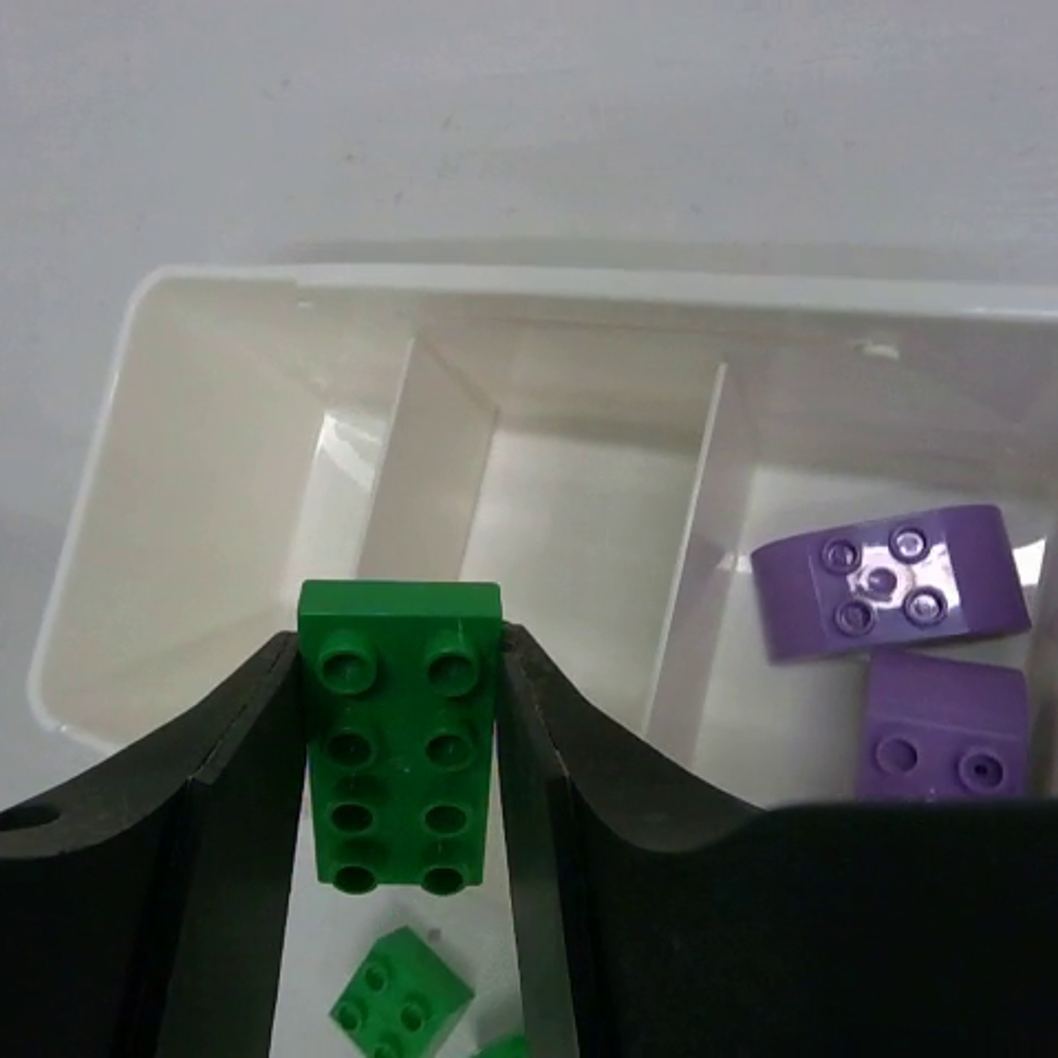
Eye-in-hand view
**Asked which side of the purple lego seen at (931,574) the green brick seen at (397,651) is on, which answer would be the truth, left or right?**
left

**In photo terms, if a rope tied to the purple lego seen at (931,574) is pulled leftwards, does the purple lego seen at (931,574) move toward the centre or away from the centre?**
toward the centre

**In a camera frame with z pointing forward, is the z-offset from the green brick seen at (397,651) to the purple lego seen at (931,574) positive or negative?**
positive

